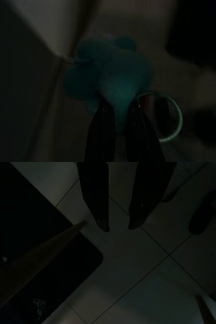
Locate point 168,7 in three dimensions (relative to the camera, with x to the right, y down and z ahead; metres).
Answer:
(0.345, -0.433, 0.769)

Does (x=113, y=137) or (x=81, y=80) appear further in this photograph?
(x=81, y=80)

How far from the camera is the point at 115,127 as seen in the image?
82 millimetres

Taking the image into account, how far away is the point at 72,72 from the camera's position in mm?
119

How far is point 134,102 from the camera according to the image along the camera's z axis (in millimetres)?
85

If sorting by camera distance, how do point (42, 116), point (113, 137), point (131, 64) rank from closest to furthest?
point (113, 137) → point (131, 64) → point (42, 116)

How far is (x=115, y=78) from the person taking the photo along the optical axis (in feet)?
0.297

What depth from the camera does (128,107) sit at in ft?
0.274

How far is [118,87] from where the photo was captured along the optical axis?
87mm

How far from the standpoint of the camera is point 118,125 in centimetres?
8.3

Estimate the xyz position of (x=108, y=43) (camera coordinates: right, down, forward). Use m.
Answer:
(0.000, -0.034, 0.118)

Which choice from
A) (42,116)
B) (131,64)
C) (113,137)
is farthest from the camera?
(42,116)

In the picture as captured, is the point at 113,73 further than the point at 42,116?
No

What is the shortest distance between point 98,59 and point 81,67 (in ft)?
0.059

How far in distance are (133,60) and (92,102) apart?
1.78 inches

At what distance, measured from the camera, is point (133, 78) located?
91mm

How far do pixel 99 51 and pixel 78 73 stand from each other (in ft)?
0.085

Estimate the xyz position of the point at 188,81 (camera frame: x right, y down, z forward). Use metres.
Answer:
(0.458, -0.003, 0.765)

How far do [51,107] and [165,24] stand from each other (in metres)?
0.749

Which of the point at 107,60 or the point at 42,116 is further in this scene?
the point at 42,116

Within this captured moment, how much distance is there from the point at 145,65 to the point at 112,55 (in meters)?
0.026

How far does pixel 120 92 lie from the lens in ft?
0.280
